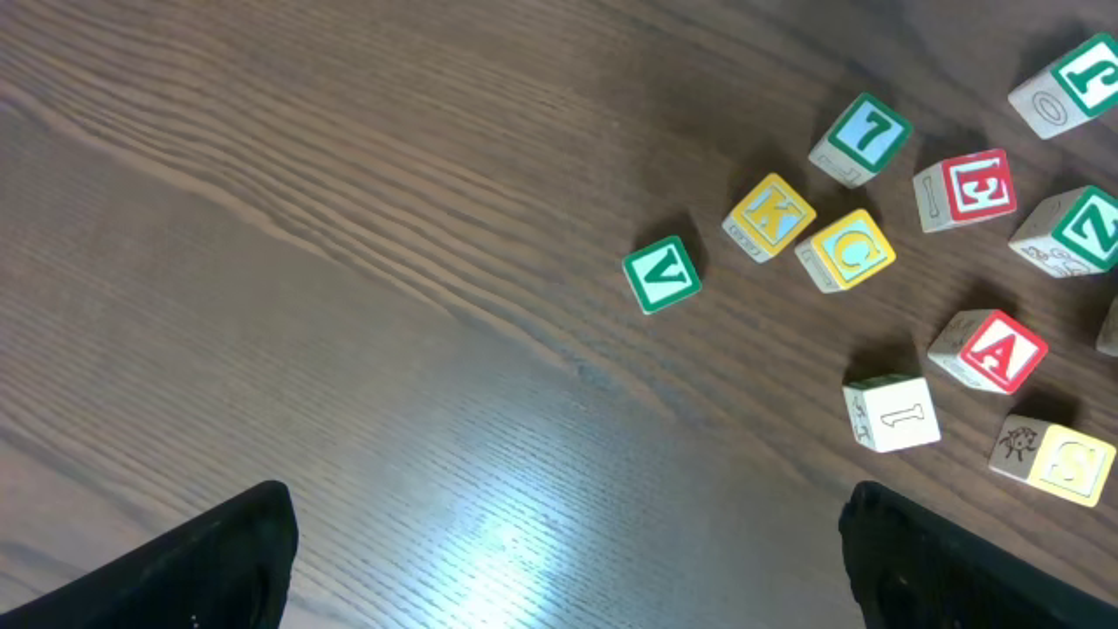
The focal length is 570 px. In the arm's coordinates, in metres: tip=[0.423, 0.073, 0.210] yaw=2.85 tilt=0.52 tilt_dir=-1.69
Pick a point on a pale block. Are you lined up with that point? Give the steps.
Pale block: pixel (891, 407)
Going straight down, the gripper lands at: (598, 398)
Error right in the picture ≈ 0.138 m
Error up in the picture ≈ 0.002 m
Picture right, in the arm's axes = (cos(yaw), sin(yaw)) = (cos(2.85), sin(2.85)) = (-0.958, 0.287)
Picture up, in the arm's axes = (-sin(yaw), cos(yaw)) = (-0.287, -0.958)
Move = error right × picture right + error up × picture up = 0.138 × (-0.958, 0.287) + 0.002 × (-0.287, -0.958) = (-0.133, 0.038) m
Goal = tip + move = (0.423, 0.073) + (-0.133, 0.038) = (0.290, 0.111) m
Length of the move = √((-0.133)² + 0.038²) = 0.138 m
Lined up (within 0.02 m)? 0.138 ≥ 0.02, so no
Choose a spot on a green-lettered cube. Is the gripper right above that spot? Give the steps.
Green-lettered cube: pixel (661, 273)
Going straight down, the gripper lands at: (598, 398)
Error right in the picture ≈ 0.032 m
Error up in the picture ≈ 0.065 m
Picture right, in the arm's axes = (cos(yaw), sin(yaw)) = (cos(2.85), sin(2.85)) = (-0.958, 0.287)
Picture up, in the arm's axes = (-sin(yaw), cos(yaw)) = (-0.287, -0.958)
Move = error right × picture right + error up × picture up = 0.032 × (-0.958, 0.287) + 0.065 × (-0.287, -0.958) = (-0.049, -0.053) m
Goal = tip + move = (0.423, 0.073) + (-0.049, -0.053) = (0.374, 0.020) m
Length of the move = √((-0.049)² + (-0.053)²) = 0.072 m
Lined up (within 0.02 m)? 0.072 ≥ 0.02, so no
